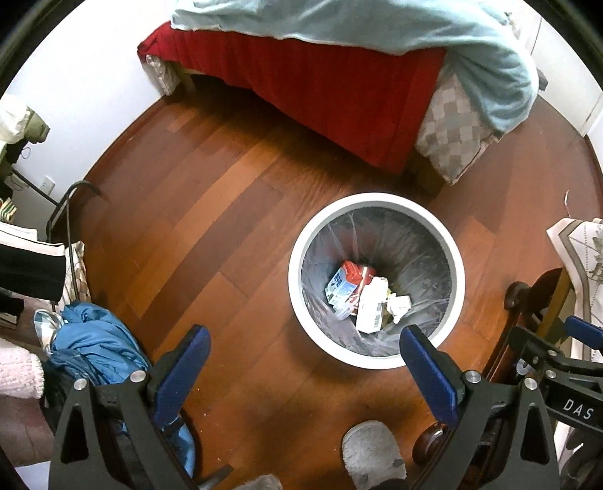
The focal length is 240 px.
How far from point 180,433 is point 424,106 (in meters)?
0.893

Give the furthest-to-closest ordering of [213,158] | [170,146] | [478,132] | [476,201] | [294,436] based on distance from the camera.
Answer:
[170,146] → [213,158] → [476,201] → [294,436] → [478,132]

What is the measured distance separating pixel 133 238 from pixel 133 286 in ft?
0.617

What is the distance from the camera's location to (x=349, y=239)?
0.409 m

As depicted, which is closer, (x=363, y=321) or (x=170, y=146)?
(x=363, y=321)

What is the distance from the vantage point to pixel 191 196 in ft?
2.407

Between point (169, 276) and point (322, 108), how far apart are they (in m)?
0.642

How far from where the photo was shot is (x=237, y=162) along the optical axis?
0.760 meters

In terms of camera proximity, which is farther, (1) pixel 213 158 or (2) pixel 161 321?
(1) pixel 213 158

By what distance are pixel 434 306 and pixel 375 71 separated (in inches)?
17.60

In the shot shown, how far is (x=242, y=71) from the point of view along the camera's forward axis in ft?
2.007

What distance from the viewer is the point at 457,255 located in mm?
281

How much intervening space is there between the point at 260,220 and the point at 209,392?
49.4 cm

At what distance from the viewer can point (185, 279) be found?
61.6 centimetres

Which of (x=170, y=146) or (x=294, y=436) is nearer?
(x=294, y=436)

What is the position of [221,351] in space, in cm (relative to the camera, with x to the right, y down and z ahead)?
(-20.3, 26.7, 52.8)

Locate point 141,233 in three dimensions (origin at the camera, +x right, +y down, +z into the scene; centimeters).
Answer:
(-57.5, -5.0, 71.1)

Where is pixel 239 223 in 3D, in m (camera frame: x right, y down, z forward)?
(-0.180, -0.064, 0.663)

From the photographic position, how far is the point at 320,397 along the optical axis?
461mm

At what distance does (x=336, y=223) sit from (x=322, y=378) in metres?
0.358

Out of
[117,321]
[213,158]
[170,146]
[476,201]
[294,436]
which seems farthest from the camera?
[170,146]

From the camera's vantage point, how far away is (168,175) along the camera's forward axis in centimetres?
79.9

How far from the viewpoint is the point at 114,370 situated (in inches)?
14.39
